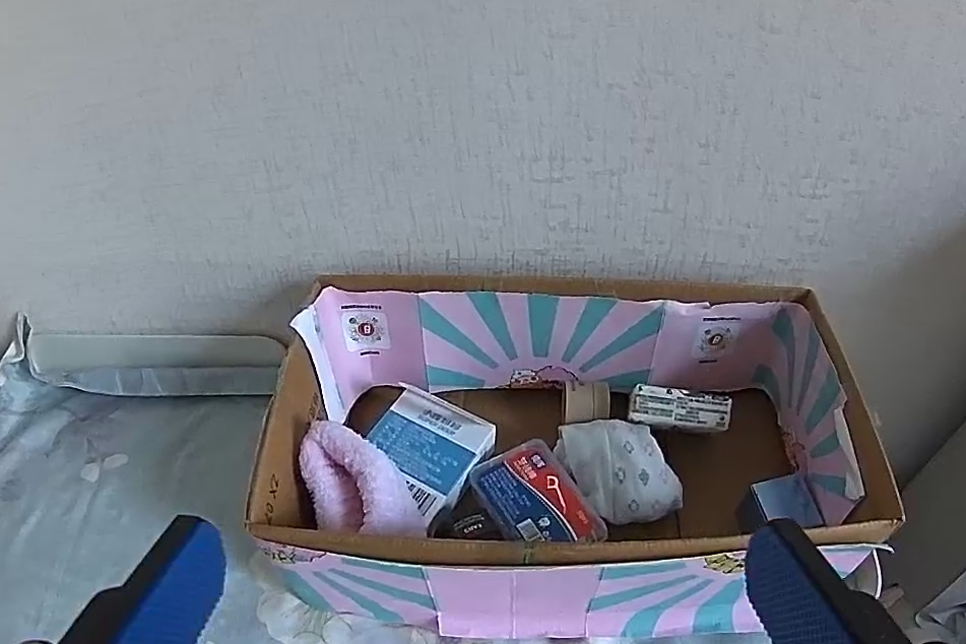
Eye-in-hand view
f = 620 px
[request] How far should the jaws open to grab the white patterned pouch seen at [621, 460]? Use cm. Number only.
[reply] 5.2
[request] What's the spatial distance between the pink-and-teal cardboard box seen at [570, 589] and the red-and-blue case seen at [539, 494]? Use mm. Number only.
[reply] 87
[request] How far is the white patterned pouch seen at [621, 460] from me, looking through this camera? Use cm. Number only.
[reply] 34.5
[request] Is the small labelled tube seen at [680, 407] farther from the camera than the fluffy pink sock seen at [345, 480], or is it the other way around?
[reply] small labelled tube
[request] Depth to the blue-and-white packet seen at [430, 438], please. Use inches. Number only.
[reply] 14.3
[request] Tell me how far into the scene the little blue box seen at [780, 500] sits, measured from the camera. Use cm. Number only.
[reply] 32.5
